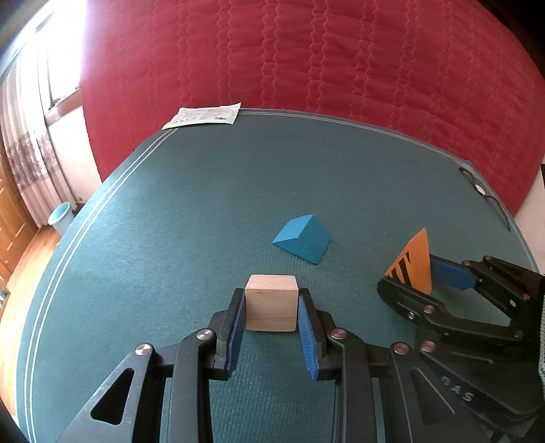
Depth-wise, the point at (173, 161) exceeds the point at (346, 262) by 8.9cm.
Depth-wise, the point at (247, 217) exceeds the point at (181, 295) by 5.1cm.
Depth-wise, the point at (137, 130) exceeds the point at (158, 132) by 13.0cm.
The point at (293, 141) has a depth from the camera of 28.5cm.
